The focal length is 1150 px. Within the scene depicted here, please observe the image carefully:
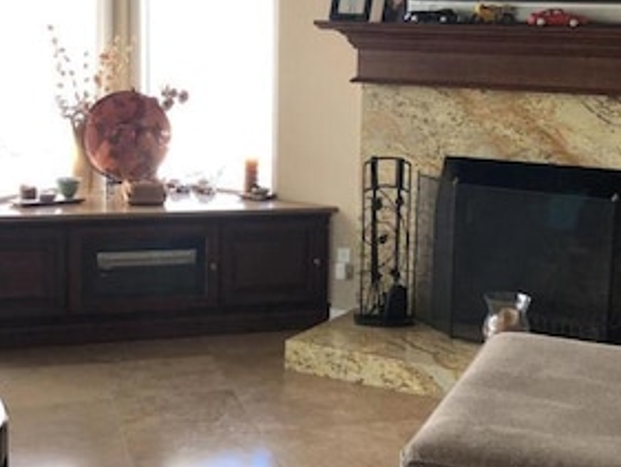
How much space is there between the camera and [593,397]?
3.09 metres

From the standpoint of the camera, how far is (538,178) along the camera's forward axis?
4821mm

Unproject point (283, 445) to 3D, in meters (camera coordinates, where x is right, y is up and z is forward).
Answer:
(-0.09, -0.74, 4.08)

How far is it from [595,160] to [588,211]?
27cm

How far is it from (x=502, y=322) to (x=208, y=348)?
1.43 m

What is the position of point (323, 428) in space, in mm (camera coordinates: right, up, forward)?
(50, -712, 4257)

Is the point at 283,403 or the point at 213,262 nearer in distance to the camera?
the point at 283,403

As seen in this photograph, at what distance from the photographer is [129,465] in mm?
3887

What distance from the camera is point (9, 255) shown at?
5.11 meters

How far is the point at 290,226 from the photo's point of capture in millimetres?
5453

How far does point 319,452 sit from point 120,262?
5.47ft

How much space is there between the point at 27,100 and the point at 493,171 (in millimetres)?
2264

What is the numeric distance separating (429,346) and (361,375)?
321 mm

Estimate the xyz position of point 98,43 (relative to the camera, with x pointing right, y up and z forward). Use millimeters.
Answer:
(-1067, 959, 5831)

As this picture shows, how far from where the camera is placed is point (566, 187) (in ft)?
15.5

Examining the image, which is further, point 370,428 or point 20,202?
point 20,202

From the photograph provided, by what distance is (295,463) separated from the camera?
392cm

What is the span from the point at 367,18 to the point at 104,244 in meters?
1.56

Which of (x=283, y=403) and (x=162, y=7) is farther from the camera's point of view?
(x=162, y=7)

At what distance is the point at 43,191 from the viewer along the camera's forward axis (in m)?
5.52

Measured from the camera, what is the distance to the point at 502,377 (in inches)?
127
